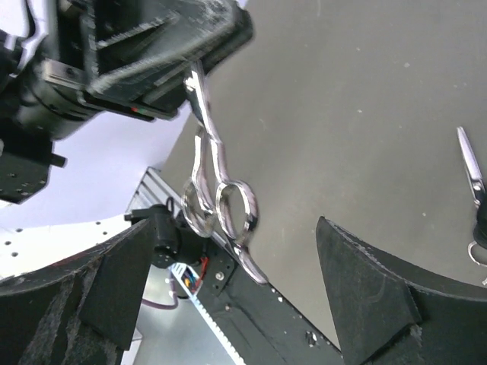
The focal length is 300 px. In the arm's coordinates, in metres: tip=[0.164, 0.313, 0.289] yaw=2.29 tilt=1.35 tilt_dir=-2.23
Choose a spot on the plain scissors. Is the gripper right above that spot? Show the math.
Plain scissors: pixel (474, 175)
Where the gripper would land: (392, 275)
Error right in the picture ≈ 0.102 m
Error up in the picture ≈ 0.095 m
Picture right, in the arm's axes = (cos(yaw), sin(yaw)) = (cos(2.29), sin(2.29)) = (-0.659, 0.752)
Picture up, in the arm's axes = (-sin(yaw), cos(yaw)) = (-0.752, -0.659)
Move = error right × picture right + error up × picture up = 0.102 × (-0.659, 0.752) + 0.095 × (-0.752, -0.659) = (-0.139, 0.014) m
Goal = tip + move = (0.164, 0.313) + (-0.139, 0.014) = (0.025, 0.327) m
Length of the move = √((-0.139)² + 0.014²) = 0.140 m
Lined up (within 0.02 m)? 0.140 ≥ 0.02, so no
